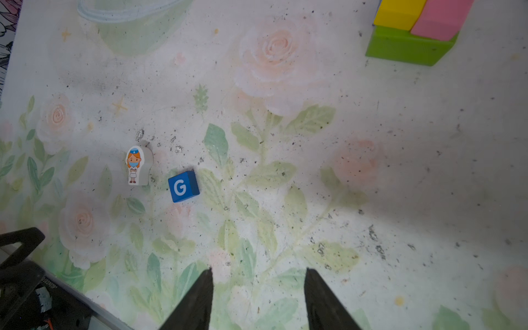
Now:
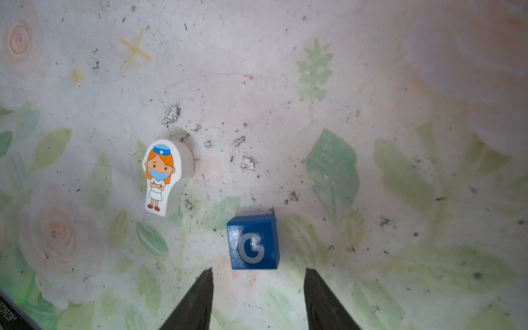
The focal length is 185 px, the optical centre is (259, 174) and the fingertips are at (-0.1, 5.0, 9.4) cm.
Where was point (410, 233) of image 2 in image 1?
[253, 162]
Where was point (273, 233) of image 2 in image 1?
[190, 177]
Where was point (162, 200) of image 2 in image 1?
[136, 176]
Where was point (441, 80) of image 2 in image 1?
[251, 90]
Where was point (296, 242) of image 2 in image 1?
[206, 183]
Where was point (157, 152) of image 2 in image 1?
[132, 153]
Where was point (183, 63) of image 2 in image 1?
[143, 108]
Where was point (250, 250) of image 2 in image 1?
[179, 188]
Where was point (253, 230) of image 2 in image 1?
[180, 178]
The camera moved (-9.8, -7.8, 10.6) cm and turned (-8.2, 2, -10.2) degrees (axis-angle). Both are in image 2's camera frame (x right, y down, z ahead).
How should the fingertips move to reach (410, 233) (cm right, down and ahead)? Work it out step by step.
Same point in image 1: (253, 162)
Lens distortion: small
With the camera's turn undone = (253, 162) rotated by (8.2, -2, 10.2) degrees = (251, 134)
Parallax in x = 251 - 410 = -159 px
Pixels from centre = 251 - 259 = -8 px
Depth = (focal length * move right - pixels from centre * move ahead) / parallax = (185 * (-9.8) - (-8) * 10.6) / (-159) = (-1813 - (-84.8)) / (-159) = -1728.2 / (-159) = 10.9 cm
Right of the camera ~ 8.9 cm
Down from the camera ~ 3.2 cm
Offset = (right, down, depth) - fingertips = (8.9, 3.2, 10.9) - (-0.1, 5.0, 9.4) = (9.0, -1.8, 1.5) cm
Would closing now pinch that exact spot? no
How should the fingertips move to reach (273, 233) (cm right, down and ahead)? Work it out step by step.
Same point in image 1: (190, 177)
Lens distortion: small
With the camera's turn undone = (190, 177) rotated by (8.2, -2, 10.2) degrees = (185, 137)
Parallax in y = 137 - 233 = -96 px
Pixels from centre = 137 - 174 = -37 px
Depth = (focal length * move down - pixels from centre * move ahead) / parallax = (185 * (-7.8) - (-37) * 10.6) / (-96) = (-1443 - (-392.2)) / (-96) = -1050.8 / (-96) = 10.9 cm
Right of the camera ~ 0.9 cm
Down from the camera ~ 3.3 cm
Offset = (right, down, depth) - fingertips = (0.9, 3.3, 10.9) - (-0.1, 5.0, 9.4) = (1.0, -1.7, 1.5) cm
Would closing now pinch that exact spot? no
